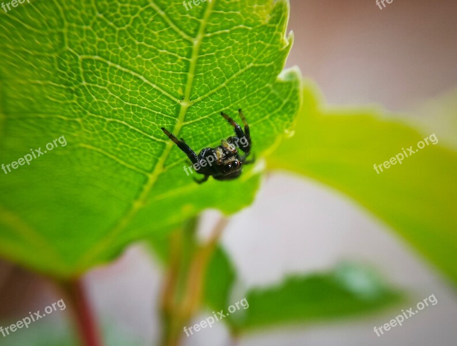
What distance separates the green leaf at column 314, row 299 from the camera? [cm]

9.5

